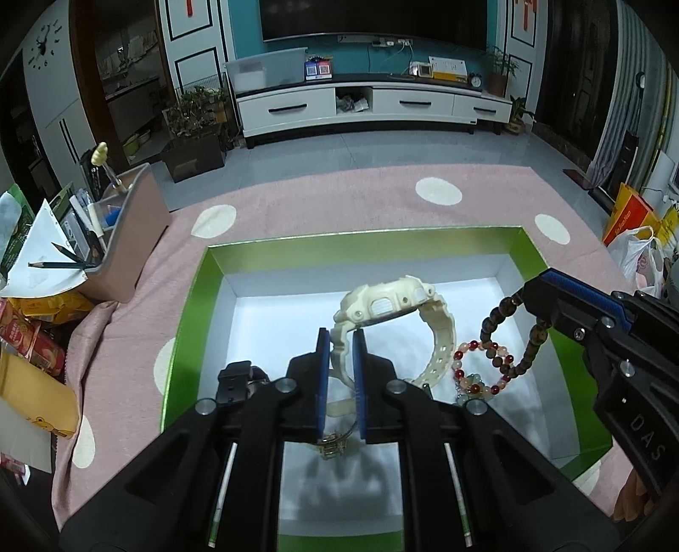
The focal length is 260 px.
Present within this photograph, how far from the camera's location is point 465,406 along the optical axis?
66 millimetres

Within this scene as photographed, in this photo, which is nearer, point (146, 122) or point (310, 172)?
point (310, 172)

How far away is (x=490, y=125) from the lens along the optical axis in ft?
5.61

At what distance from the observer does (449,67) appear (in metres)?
1.44

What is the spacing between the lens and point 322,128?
1.55 m

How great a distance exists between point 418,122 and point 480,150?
481 mm

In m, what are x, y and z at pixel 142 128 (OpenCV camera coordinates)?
(-2.439, -1.733, 2.180)

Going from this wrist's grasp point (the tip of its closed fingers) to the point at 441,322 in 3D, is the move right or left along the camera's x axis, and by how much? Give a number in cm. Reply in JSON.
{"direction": "right", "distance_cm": 5.4}

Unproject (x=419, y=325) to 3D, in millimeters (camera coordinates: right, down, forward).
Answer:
(71, 49, 219)

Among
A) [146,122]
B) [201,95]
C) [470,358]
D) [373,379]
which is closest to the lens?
[373,379]

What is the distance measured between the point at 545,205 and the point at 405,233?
34.8 centimetres

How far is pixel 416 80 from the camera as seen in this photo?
1.37m

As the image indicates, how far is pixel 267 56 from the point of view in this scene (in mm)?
1094

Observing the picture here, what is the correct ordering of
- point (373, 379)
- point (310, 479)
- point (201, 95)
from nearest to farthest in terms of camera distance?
1. point (373, 379)
2. point (310, 479)
3. point (201, 95)

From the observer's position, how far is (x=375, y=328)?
0.22m

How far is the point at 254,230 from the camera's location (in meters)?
0.31

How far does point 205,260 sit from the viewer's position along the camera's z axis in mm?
185

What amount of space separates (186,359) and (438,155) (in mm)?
1612

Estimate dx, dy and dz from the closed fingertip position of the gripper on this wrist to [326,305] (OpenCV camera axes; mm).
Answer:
(-11, -1, 105)

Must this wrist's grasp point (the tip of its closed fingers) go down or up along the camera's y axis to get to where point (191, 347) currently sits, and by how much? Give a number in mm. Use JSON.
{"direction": "down", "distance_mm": 19}

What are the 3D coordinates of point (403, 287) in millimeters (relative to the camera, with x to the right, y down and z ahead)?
(27, 8, 109)

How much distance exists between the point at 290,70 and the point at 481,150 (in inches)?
53.42

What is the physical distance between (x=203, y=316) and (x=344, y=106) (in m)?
1.69

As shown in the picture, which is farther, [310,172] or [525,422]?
[310,172]

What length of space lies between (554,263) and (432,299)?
275mm

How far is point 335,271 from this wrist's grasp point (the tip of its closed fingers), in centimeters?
9.6

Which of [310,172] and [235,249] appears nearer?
[235,249]
